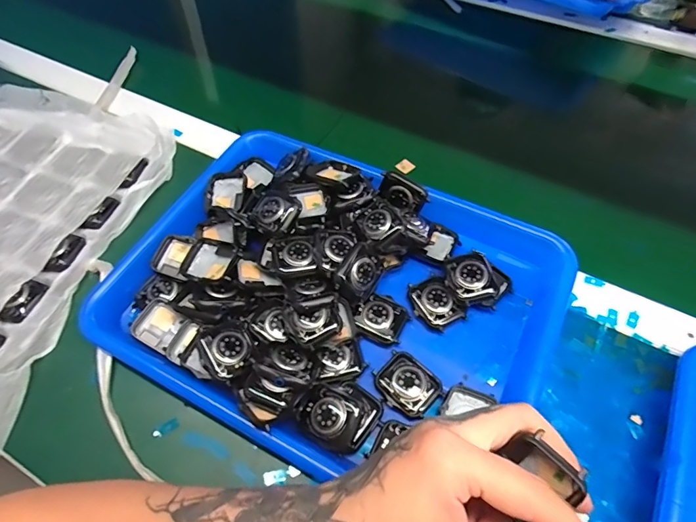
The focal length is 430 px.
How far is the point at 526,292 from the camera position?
1.151 ft

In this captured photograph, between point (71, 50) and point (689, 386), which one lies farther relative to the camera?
point (71, 50)

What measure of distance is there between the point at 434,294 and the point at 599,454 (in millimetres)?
158

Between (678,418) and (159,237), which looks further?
(159,237)

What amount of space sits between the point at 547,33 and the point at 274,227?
1.682 feet

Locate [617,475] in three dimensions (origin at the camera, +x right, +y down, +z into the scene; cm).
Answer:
(18.1, 14.4, 28.6)

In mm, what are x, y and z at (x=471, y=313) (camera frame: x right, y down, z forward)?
(99, 43, 343)

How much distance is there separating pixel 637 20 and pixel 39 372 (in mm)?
795

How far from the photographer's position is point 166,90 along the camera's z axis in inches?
40.04

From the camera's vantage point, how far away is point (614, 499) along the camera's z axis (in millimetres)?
278

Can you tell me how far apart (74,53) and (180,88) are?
0.233 m

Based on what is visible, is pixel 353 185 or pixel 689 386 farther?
pixel 353 185

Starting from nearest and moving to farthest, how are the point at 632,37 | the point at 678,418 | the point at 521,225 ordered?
the point at 678,418 → the point at 521,225 → the point at 632,37

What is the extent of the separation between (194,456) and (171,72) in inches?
37.73

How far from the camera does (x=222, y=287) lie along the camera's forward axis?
33.4 centimetres

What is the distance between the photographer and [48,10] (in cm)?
77.9

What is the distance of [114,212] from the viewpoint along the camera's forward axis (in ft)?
1.297

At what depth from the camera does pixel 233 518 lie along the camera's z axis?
0.683 feet

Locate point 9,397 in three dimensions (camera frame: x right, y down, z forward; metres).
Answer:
(-0.249, 0.101, 0.313)

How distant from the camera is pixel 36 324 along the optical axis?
1.116ft

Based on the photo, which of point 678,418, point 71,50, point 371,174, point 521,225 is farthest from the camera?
point 71,50

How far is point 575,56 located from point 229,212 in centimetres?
54.1

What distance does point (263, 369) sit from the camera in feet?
0.944
